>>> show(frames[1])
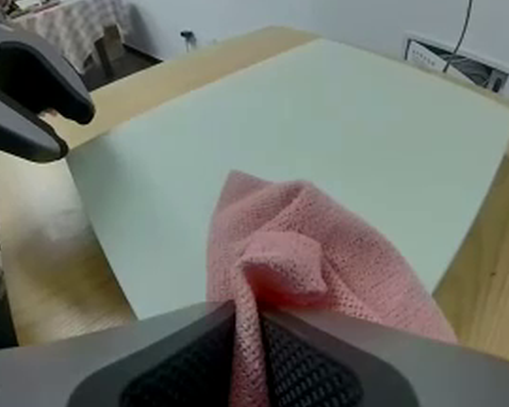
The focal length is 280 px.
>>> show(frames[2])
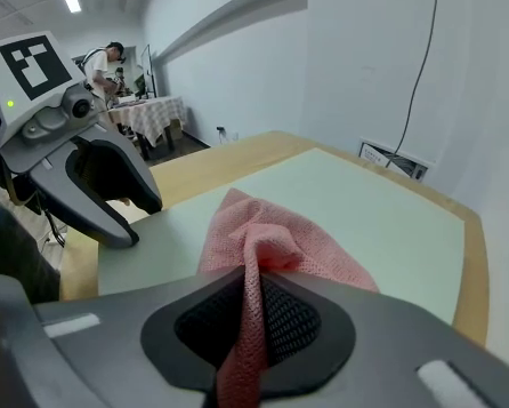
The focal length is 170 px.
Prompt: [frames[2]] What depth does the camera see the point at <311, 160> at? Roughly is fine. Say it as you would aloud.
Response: twenty-five centimetres

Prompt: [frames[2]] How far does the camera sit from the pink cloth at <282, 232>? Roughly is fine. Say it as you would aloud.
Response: twelve centimetres

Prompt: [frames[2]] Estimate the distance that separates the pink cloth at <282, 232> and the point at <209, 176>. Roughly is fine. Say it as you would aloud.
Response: twenty-five centimetres

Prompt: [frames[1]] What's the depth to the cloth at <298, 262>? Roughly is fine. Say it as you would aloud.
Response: eleven centimetres

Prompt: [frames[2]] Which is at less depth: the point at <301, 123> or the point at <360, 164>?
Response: the point at <360, 164>

